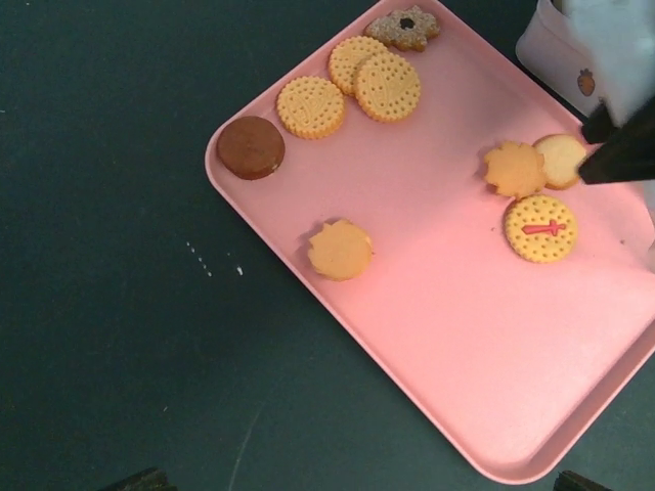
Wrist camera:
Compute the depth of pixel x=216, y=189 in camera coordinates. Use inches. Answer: It's about 12.6 inches away.
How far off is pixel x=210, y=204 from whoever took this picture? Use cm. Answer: It's roughly 31.8 centimetres from the lens.
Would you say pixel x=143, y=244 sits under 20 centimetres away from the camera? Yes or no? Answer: no
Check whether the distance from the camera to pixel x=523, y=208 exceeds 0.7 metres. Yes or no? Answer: no
